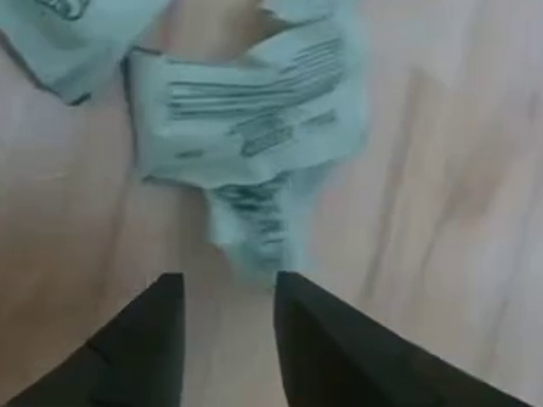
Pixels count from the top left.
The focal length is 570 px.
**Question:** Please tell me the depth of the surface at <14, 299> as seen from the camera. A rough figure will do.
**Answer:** That's 0.10 meters.

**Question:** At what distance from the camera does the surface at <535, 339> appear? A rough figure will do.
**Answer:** Approximately 0.23 meters.

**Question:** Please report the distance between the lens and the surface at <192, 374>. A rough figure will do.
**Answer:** Looks like 0.13 meters.

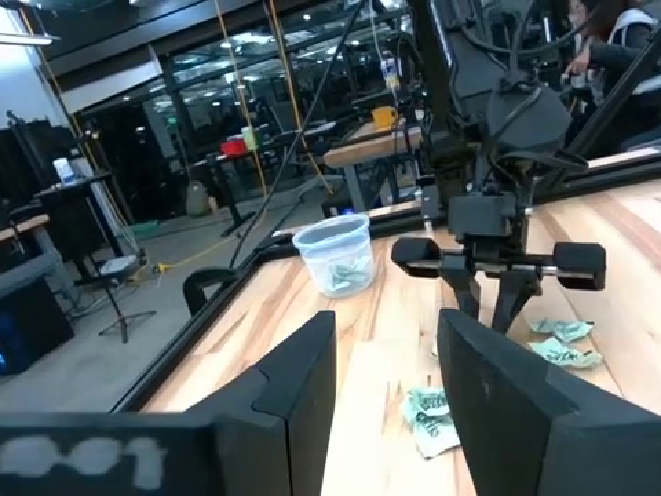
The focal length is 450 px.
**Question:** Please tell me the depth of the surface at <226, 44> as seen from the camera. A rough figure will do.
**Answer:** That's 4.51 meters.

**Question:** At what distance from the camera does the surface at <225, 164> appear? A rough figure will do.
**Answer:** Approximately 4.56 meters.

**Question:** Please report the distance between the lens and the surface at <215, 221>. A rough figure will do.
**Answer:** Looks like 4.77 meters.

